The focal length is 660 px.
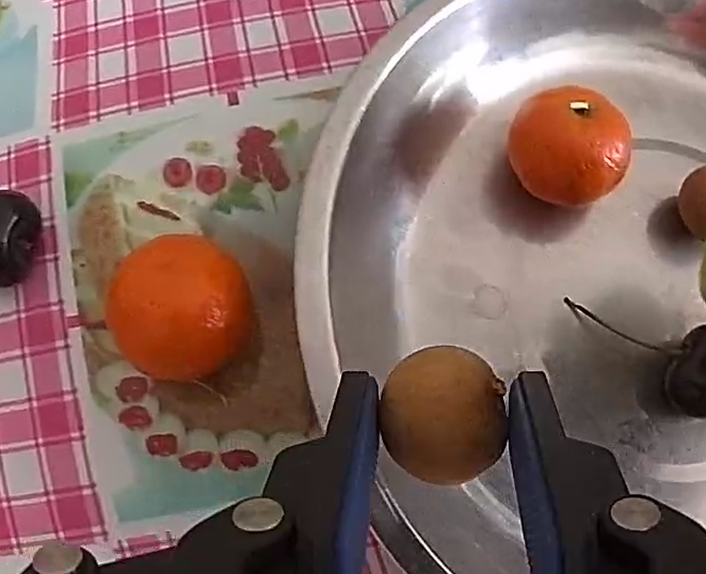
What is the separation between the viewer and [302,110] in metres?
0.201

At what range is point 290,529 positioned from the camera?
7.7 centimetres

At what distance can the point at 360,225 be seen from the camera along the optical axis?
16.9cm

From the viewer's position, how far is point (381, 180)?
0.177 metres

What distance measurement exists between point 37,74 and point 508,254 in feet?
0.556

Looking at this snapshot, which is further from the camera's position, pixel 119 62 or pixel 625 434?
pixel 119 62

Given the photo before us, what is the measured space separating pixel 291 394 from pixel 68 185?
95 mm

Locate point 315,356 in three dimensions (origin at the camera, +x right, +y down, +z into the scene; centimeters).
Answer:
(-0.9, 1.6, 14.6)

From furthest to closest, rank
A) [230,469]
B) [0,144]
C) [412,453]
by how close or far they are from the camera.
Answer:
1. [0,144]
2. [230,469]
3. [412,453]

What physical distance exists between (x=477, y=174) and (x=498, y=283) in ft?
0.114

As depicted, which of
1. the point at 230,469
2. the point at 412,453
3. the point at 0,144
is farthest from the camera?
the point at 0,144

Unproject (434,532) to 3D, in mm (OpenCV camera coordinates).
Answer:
(17, 57, 142)

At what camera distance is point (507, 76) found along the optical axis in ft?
0.656

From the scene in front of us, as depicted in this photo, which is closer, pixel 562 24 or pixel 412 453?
pixel 412 453

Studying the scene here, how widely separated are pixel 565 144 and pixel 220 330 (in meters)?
0.105

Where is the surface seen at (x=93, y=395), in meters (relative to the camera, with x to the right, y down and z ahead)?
(-0.073, 0.031, 0.172)

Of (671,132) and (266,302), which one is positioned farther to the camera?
(671,132)

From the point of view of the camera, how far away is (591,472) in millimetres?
86

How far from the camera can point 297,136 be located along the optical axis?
198 millimetres

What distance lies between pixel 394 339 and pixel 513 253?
0.151 feet

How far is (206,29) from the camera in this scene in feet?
0.687

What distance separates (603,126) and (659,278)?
5.4 centimetres

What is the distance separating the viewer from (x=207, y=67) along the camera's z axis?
204 mm
